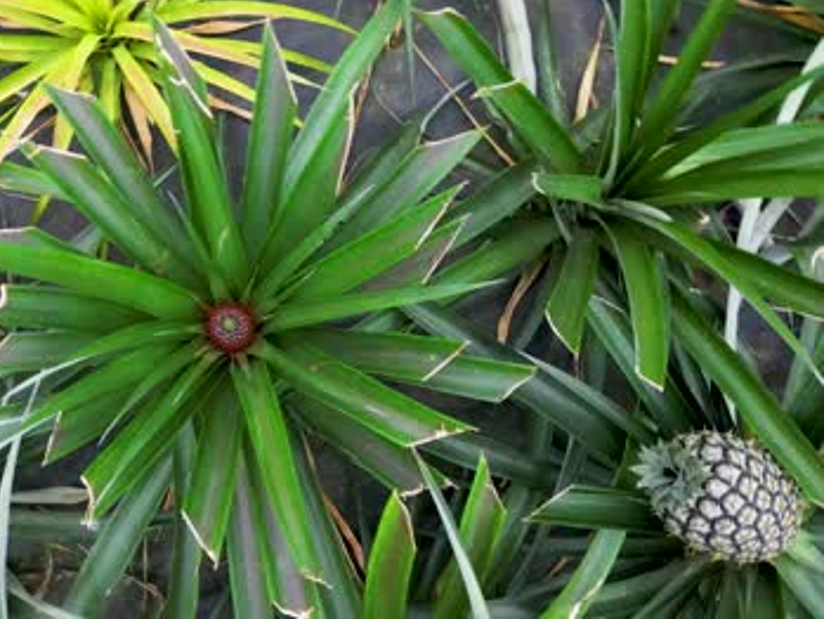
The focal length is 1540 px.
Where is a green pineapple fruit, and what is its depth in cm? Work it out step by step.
Pixel: (721, 497)
Opposite edges: (641, 454), (796, 532)
Size in the image = √((796 - 641)² + (532 - 454)²) = 174 px
True size ≈ 16.9 cm
Distance from the camera = focal length · true size / size in the image = 1540 · 16.9 / 174 = 149.6 cm
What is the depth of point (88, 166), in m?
1.438
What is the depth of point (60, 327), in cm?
147.8
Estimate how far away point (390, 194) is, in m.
1.508
